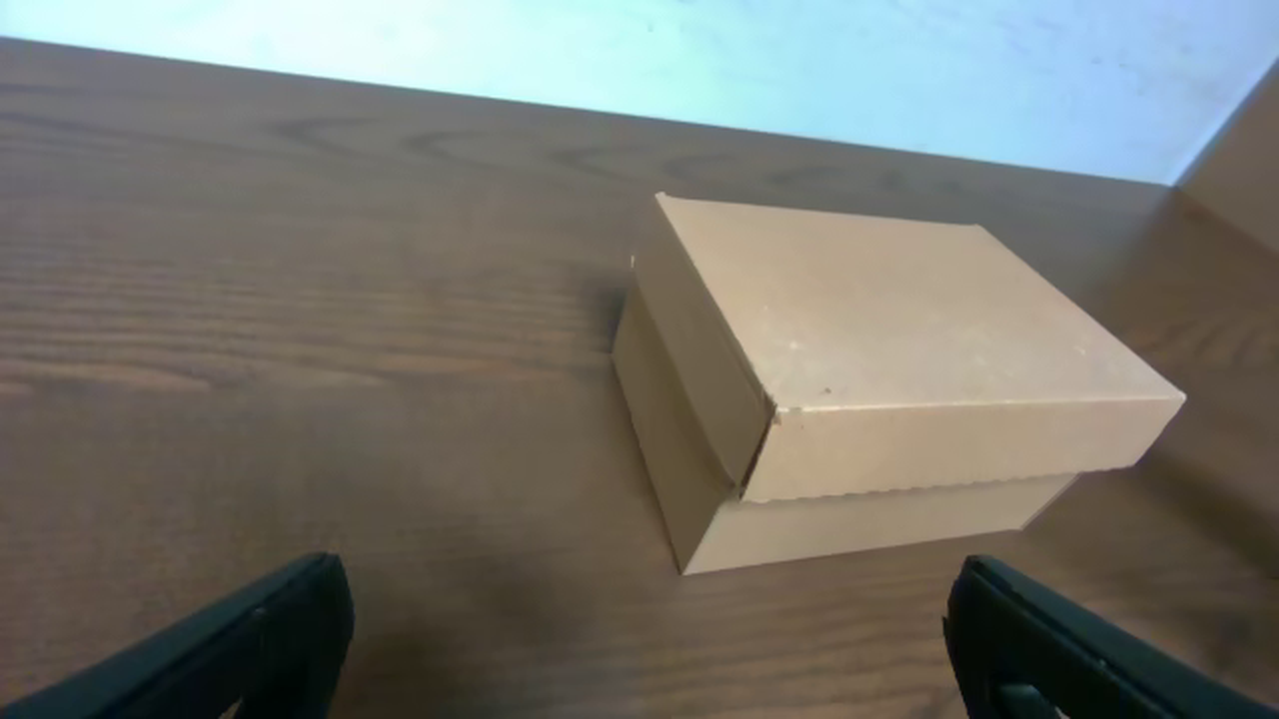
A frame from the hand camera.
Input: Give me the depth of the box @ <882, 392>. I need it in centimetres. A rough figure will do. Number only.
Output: 22
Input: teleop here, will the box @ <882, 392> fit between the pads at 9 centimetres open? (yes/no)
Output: No.
